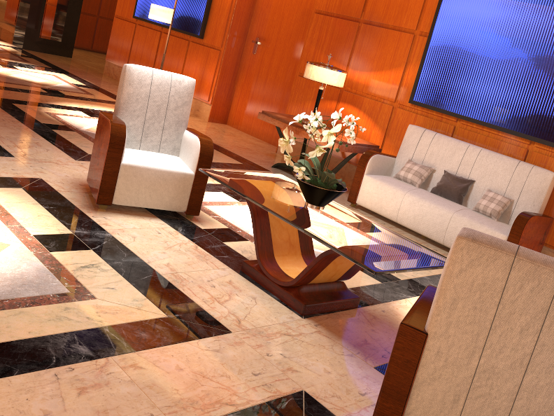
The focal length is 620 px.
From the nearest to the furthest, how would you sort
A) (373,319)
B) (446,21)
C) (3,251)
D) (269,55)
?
(3,251), (373,319), (446,21), (269,55)

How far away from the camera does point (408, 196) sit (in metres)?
5.73

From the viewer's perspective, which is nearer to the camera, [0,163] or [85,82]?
[0,163]

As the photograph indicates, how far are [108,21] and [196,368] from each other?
13.5 metres

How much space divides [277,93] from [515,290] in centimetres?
683

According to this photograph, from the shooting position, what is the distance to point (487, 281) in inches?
80.0

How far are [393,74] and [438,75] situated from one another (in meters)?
0.61

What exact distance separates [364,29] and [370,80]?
1.98 ft

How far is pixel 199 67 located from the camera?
9163 mm

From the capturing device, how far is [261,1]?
28.7 ft

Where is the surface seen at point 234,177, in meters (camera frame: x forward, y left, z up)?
(4.01, 0.27, 0.20)

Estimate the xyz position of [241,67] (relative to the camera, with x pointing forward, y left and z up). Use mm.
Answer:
(9057, 523, 2071)

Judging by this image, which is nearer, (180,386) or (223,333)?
(180,386)

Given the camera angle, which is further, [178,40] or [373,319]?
[178,40]

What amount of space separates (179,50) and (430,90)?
4.64 m

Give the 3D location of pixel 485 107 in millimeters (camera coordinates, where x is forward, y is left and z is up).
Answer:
(5886, -2018, 971)

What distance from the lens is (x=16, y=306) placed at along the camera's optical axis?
280 centimetres

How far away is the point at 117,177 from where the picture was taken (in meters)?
4.22

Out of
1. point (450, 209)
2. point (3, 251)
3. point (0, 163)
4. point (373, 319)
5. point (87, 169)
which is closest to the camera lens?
point (3, 251)

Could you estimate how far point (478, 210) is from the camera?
18.0 ft

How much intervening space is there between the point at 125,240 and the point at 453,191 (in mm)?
3179

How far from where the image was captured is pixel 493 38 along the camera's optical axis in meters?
5.81

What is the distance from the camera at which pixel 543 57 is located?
17.9ft
